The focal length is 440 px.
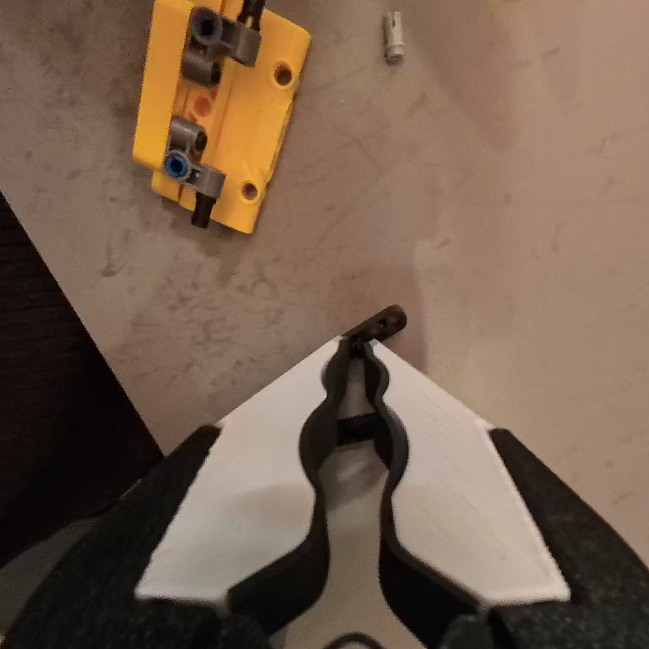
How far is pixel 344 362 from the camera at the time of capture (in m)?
0.119

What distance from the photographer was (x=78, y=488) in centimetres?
22.2

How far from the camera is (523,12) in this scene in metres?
0.133

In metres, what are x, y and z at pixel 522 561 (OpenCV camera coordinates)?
(0.031, 0.037, 0.061)

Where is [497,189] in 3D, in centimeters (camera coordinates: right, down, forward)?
(5.6, -4.1, 14.5)

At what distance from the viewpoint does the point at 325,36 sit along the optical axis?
5.51 inches

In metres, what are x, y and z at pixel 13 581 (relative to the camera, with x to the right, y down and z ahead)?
(-0.226, 0.192, 0.323)

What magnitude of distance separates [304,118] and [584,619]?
0.143 metres

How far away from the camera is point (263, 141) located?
0.141 meters

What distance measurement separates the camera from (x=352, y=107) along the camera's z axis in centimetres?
14.4

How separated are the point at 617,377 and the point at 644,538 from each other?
84 mm

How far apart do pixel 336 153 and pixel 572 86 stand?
72 millimetres

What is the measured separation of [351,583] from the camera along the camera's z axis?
0.193m

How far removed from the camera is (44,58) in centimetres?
14.9

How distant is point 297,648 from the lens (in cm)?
20.7
